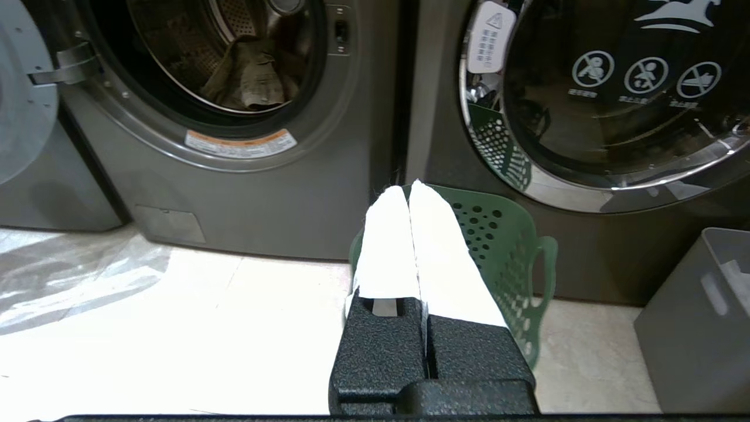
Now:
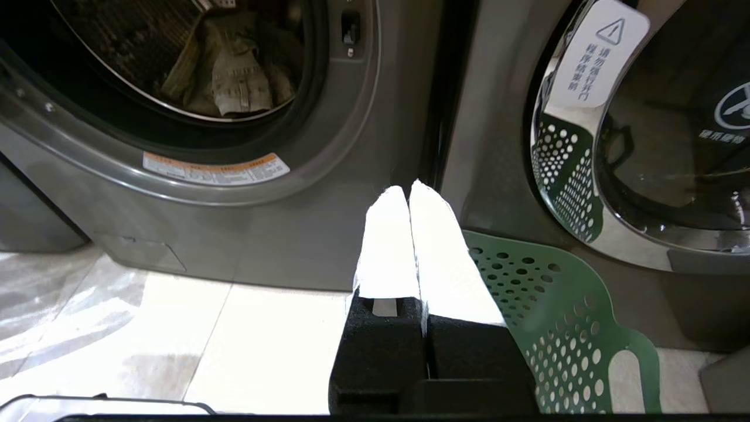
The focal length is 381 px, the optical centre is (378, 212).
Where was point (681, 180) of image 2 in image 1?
[568, 129]
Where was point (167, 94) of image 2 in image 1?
[205, 95]
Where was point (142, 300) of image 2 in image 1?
[167, 268]
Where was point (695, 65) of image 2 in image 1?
[550, 43]
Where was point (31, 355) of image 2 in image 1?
[74, 306]
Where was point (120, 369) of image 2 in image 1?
[146, 321]
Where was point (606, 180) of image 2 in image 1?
[517, 131]
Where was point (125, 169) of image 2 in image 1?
[172, 144]
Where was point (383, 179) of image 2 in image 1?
[364, 146]
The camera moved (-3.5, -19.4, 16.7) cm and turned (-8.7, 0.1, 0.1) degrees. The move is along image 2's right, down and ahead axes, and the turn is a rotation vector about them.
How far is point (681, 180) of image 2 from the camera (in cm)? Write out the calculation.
Same point in image 1: (568, 129)
Lens distortion: small
With the camera's turn undone = (568, 129) rotated by (8.7, -0.1, -0.1) degrees = (576, 66)
Disparity in y = 66 - 180 = -114 px
Pixels from centre = 66 - 212 = -146 px
Depth = (focal length * move down - pixels from centre * move ahead) / disparity = (381 * (-19.4) - (-146) * 16.7) / (-114) = (-7391.4 - (-2438.2)) / (-114) = -4953.2 / (-114) = 43.4 cm
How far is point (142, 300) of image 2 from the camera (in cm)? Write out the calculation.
Same point in image 1: (167, 268)
Lens distortion: small
With the camera's turn undone = (167, 268) rotated by (8.7, -0.1, -0.1) degrees = (168, 210)
Disparity in y = 210 - 300 = -90 px
Pixels from centre = 210 - 212 = -2 px
Depth = (focal length * move down - pixels from centre * move ahead) / disparity = (381 * (-19.4) - (-2) * 16.7) / (-90) = (-7391.4 - (-33.4)) / (-90) = -7358 / (-90) = 81.8 cm
